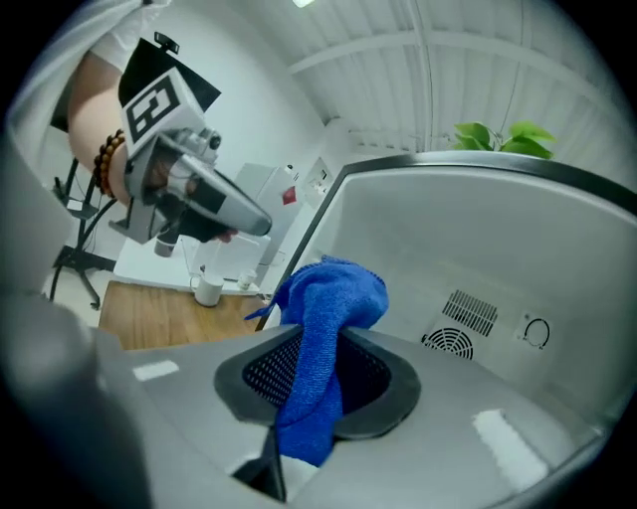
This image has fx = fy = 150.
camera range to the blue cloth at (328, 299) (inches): 4
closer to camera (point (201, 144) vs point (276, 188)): point (201, 144)
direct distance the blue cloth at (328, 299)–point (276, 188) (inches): 51
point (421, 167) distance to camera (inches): 4
